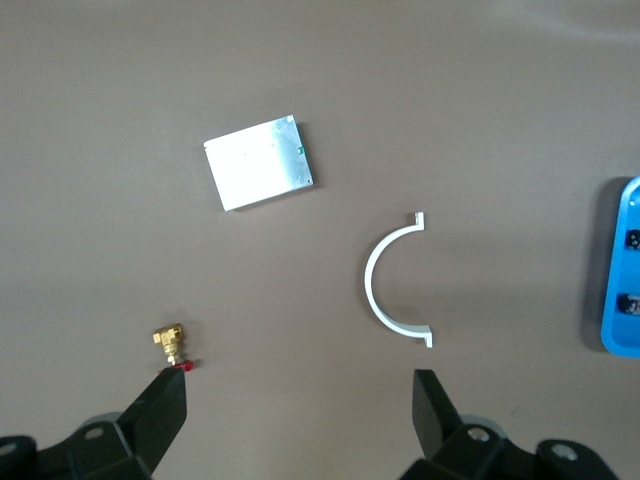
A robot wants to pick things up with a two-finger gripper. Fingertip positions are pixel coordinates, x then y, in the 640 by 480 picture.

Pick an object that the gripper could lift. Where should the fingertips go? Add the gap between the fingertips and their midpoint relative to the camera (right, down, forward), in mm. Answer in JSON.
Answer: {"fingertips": [[150, 342], [186, 344]], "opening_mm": 57, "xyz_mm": [-240, 154, 599]}

